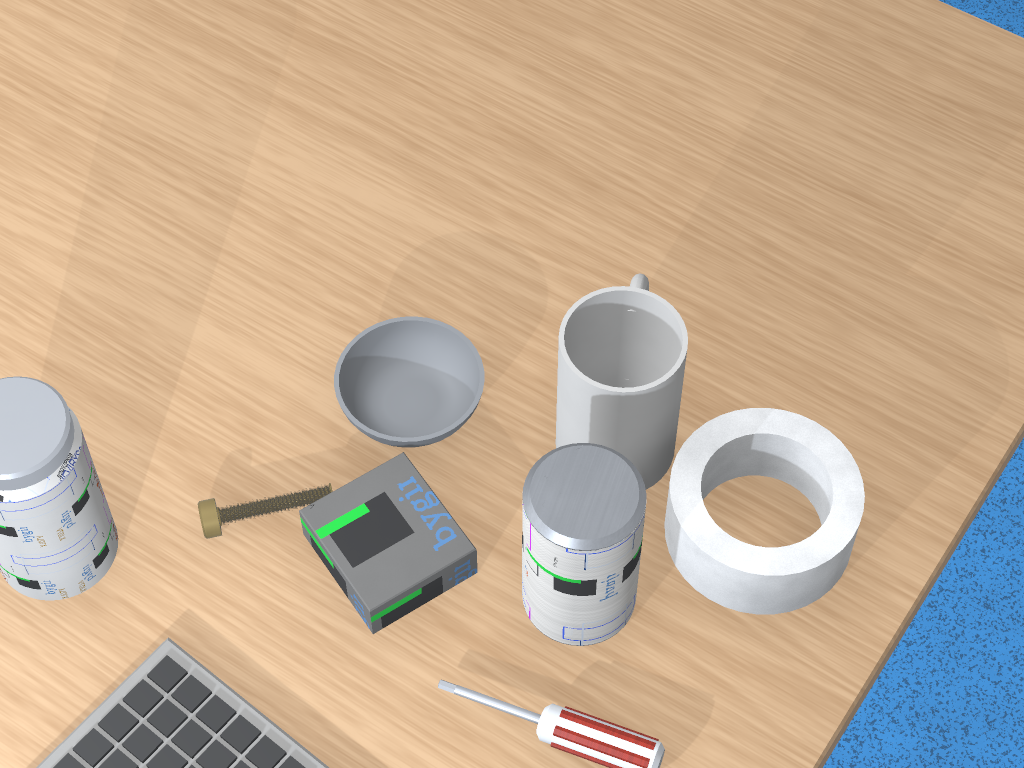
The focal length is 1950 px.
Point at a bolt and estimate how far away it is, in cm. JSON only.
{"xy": [253, 508], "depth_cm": 115.2}
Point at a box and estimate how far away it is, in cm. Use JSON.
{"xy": [388, 542], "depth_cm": 112.2}
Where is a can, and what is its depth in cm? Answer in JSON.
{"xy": [581, 542], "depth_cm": 101.8}
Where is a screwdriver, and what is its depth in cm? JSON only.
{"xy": [579, 733], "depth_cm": 106.6}
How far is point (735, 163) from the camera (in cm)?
131.6
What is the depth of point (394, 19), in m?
1.391
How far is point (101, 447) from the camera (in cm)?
119.4
